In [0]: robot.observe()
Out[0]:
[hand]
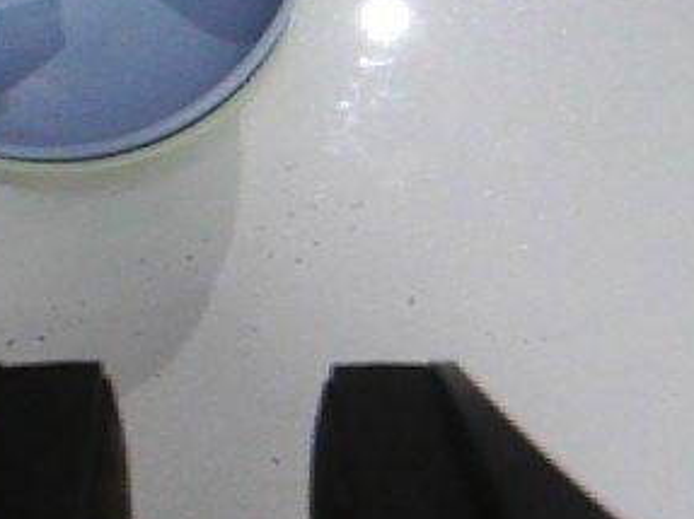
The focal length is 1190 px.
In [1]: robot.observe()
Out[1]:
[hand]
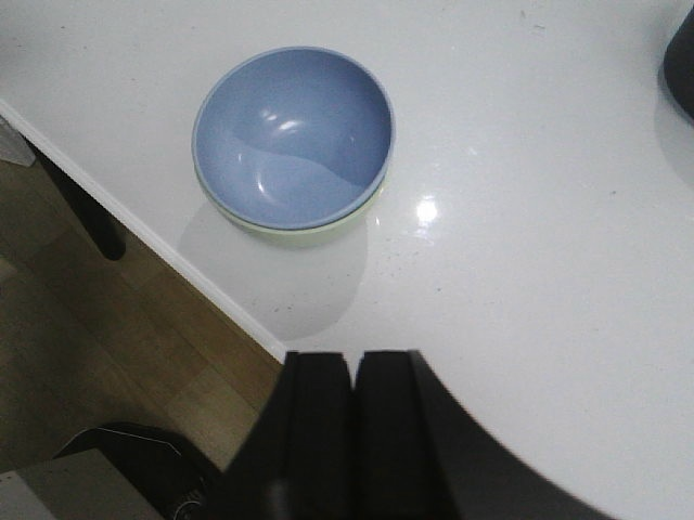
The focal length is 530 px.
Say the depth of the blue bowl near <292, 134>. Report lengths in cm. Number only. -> 41.4
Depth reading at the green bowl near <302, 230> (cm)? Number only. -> 33.4
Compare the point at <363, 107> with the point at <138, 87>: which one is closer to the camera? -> point at <363, 107>
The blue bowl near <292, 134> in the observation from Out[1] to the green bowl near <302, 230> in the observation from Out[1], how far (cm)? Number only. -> 11.1
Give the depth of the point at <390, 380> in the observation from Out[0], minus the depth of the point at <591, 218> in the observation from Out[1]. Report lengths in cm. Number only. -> -30.6
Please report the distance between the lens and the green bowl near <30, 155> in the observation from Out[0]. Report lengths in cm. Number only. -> 28.6
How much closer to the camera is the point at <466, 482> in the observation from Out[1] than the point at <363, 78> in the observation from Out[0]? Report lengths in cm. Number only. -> 30.9
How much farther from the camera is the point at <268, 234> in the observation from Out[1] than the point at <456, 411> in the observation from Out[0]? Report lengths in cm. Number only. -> 23.8
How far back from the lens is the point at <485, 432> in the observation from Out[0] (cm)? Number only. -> 9.6
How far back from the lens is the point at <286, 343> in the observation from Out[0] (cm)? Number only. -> 34.5
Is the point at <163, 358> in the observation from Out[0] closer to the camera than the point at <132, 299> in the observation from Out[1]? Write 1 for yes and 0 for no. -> 1
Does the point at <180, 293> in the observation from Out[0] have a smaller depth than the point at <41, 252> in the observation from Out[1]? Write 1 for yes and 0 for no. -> 1
